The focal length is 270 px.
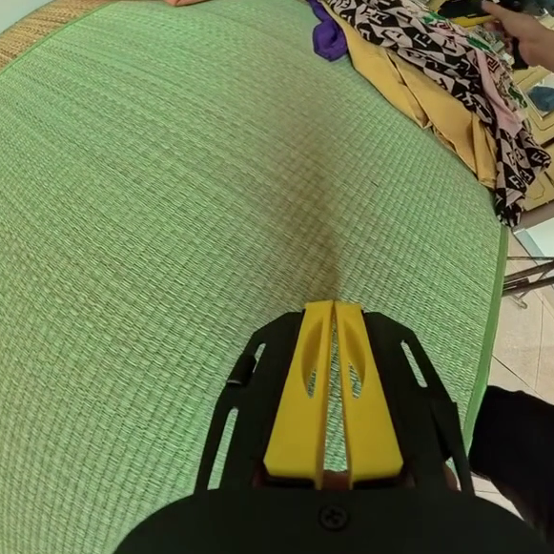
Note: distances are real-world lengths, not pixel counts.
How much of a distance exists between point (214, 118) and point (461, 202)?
12.42 inches

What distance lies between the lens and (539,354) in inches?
45.18

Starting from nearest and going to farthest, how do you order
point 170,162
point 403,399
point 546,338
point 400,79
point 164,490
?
1. point 403,399
2. point 164,490
3. point 170,162
4. point 400,79
5. point 546,338

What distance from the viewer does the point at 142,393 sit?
15.7 centimetres

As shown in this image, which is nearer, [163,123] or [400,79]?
[163,123]

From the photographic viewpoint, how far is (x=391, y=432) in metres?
0.060

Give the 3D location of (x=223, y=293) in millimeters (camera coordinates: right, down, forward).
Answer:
(-38, 11, 192)

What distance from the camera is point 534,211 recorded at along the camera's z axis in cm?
134.5

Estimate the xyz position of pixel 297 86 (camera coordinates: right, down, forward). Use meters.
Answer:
(0.014, -0.240, 0.295)

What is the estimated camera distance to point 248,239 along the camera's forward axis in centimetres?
21.0

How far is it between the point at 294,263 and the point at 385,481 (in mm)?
174

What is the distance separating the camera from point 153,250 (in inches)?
7.47

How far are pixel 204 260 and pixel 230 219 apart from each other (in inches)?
1.54

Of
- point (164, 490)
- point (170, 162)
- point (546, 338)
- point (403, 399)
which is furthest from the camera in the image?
point (546, 338)

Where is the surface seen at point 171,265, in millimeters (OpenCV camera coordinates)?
(-76, -10, 189)

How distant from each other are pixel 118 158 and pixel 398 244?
268mm

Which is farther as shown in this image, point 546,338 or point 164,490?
point 546,338

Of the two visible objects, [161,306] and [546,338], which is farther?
[546,338]

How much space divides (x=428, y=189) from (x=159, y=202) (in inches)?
11.59

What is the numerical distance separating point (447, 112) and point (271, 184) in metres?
0.361

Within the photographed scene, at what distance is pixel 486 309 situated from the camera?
248 mm

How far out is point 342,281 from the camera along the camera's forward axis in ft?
0.711

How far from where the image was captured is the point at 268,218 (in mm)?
220
